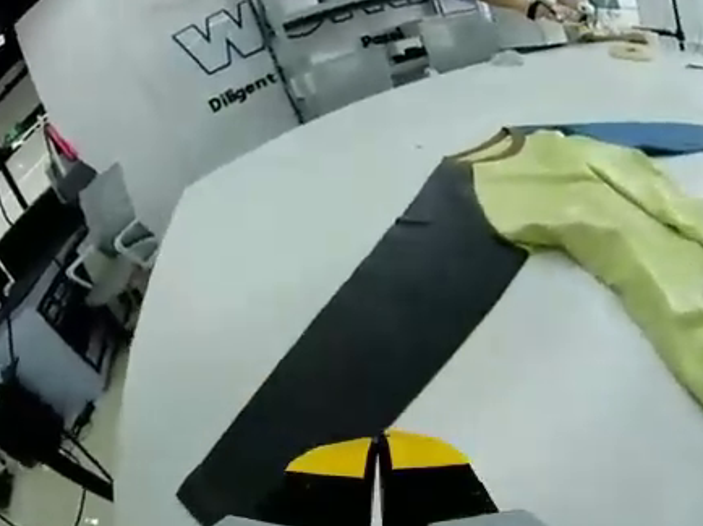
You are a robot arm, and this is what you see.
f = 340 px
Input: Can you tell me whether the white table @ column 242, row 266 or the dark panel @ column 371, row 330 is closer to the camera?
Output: dark panel
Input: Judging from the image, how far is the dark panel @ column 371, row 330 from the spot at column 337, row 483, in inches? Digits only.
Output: 7.2
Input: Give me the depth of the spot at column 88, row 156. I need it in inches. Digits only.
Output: 73.2
